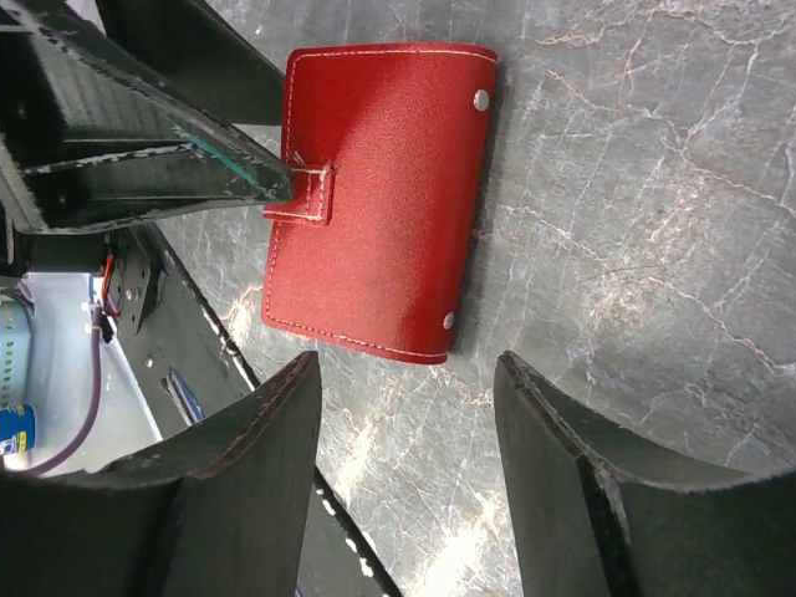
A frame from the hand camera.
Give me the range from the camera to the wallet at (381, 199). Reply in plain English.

Around 182 mm.

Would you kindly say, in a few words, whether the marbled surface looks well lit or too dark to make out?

Well lit, pattern clearly visible.

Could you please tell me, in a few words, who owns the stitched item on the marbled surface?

Sorry, the photo can't show that.

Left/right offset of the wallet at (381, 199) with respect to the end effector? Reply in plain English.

9 mm left.

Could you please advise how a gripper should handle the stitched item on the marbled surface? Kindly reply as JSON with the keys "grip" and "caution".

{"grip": "Close the fingers gently on opposite edges", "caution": "Avoid scratching the surface or pulling on the small tab"}

